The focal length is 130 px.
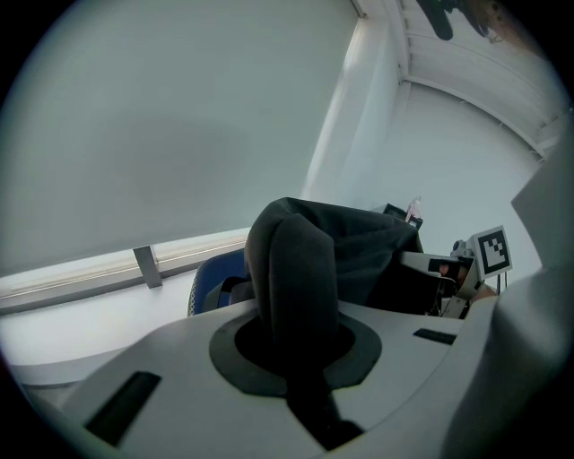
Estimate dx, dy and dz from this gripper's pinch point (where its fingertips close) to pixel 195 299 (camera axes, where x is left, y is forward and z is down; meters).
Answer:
(0.194, 0.112, 0.090)

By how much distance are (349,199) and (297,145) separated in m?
0.712

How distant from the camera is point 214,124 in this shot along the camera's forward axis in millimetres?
342

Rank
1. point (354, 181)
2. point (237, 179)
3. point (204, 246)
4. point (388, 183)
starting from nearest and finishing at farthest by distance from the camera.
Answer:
point (237, 179), point (204, 246), point (354, 181), point (388, 183)

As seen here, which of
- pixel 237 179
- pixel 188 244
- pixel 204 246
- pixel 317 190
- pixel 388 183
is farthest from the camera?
pixel 388 183

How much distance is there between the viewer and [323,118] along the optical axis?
674mm

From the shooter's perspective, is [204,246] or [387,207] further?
[387,207]

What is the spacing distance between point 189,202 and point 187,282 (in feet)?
1.352

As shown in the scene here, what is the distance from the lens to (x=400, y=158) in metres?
1.145

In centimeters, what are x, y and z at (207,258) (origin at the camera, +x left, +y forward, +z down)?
(46.2, 70.4, 17.5)

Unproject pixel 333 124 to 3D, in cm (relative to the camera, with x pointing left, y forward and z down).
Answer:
(-28.3, 70.0, -65.2)

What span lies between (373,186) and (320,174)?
0.986 m

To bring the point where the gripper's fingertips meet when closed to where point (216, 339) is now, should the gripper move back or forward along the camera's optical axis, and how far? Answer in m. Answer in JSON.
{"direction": "back", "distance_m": 0.059}

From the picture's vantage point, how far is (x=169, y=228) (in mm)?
398

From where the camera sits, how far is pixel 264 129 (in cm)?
47.7

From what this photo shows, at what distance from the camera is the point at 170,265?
1.780ft

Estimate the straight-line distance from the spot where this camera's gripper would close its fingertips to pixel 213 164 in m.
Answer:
0.493

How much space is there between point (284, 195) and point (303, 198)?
19.2 cm

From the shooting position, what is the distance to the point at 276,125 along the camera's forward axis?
506mm

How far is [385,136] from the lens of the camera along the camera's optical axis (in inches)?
44.48

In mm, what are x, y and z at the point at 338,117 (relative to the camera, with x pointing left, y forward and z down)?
(-312, 669, -682)

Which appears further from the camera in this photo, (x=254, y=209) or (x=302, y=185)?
(x=302, y=185)

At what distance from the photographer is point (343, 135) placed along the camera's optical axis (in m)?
0.683

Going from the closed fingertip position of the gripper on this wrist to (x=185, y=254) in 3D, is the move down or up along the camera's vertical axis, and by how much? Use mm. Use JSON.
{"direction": "down", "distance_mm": 86}

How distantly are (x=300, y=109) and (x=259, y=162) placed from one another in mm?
348

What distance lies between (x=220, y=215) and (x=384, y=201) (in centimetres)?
164.1
